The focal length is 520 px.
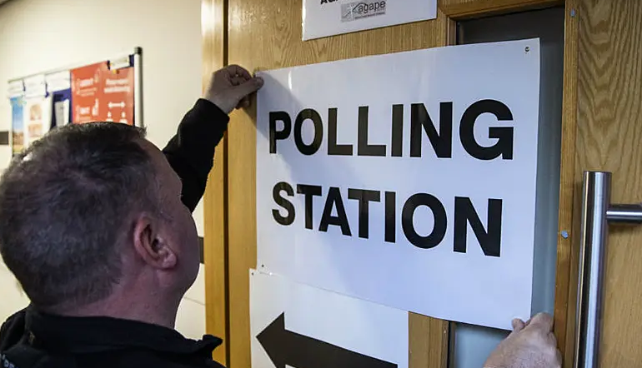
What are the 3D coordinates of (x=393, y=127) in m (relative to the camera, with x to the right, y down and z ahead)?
(0.14, -0.11, 1.01)

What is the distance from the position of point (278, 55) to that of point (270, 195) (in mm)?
332

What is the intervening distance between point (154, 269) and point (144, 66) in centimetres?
139

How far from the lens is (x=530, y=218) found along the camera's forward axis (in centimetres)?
87

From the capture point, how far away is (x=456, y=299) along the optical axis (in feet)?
3.12

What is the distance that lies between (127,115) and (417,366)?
1.56 metres

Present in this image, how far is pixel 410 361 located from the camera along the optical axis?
1022mm

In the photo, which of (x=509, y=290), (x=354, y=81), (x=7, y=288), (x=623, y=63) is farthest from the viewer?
(x=7, y=288)

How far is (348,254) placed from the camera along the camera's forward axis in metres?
1.11

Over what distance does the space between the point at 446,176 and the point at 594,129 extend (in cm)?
26

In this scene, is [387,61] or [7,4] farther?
[7,4]

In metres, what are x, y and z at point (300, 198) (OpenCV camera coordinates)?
(-0.05, 0.03, 1.19)

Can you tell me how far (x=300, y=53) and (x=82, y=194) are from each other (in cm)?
61

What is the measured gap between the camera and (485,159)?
2.97ft

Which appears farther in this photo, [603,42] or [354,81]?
[354,81]

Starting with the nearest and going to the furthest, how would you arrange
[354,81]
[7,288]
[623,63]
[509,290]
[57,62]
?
1. [623,63]
2. [509,290]
3. [354,81]
4. [57,62]
5. [7,288]

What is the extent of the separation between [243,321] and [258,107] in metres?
0.55

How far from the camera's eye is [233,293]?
1.36m

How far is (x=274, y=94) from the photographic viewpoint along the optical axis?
1215 mm

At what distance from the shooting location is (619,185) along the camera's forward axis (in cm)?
77

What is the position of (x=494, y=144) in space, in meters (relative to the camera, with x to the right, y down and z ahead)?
(0.30, -0.07, 0.89)

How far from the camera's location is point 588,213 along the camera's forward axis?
76 centimetres

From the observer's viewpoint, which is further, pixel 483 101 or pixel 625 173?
pixel 483 101
